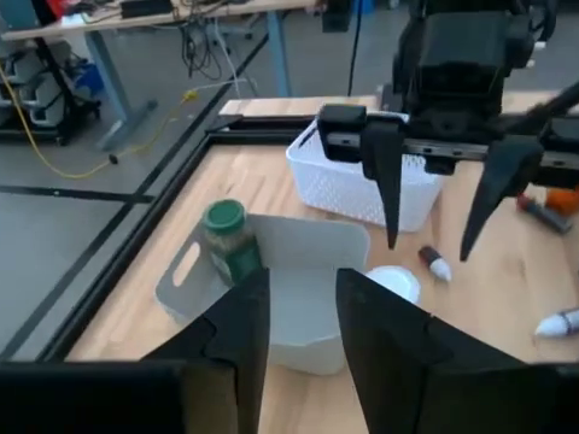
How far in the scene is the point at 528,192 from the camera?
529 mm

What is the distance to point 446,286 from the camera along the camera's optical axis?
17.07 inches

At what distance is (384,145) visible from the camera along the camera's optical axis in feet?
0.895

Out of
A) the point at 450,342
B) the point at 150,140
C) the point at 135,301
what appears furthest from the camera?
the point at 150,140

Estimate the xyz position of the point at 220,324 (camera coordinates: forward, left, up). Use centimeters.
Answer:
(7.1, 1.3, -2.0)

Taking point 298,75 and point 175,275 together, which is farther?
point 298,75

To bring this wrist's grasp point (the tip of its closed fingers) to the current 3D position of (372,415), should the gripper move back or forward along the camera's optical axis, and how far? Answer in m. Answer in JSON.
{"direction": "back", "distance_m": 0.029}

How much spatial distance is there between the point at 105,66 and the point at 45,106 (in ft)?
1.633

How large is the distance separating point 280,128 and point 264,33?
3.578 metres

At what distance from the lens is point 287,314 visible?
0.429 metres

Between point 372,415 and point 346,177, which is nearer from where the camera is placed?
point 372,415

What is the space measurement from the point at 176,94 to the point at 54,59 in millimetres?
883

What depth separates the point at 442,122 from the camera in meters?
0.273

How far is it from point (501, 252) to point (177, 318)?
367mm

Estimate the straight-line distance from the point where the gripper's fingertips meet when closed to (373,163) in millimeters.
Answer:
197

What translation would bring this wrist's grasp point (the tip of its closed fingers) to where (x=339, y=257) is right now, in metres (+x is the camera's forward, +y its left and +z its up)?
(0.331, -0.051, -0.025)

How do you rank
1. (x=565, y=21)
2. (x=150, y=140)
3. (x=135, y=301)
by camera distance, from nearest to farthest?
(x=135, y=301) < (x=150, y=140) < (x=565, y=21)

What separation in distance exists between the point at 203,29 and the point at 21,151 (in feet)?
5.445

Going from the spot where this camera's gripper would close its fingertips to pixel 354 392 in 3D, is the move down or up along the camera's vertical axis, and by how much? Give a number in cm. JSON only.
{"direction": "down", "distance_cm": 14.1}

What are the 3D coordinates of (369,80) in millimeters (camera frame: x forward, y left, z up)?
(2783, -560, 963)

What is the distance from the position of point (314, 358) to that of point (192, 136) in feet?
7.892

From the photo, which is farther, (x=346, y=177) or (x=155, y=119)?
(x=155, y=119)

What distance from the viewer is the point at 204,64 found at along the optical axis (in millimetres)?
3420

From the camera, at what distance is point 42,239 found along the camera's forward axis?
6.465ft

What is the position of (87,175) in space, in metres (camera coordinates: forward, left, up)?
(2.382, 1.270, 0.261)

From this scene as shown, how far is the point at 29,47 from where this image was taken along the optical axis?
2421 mm

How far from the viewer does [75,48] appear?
3.146 meters
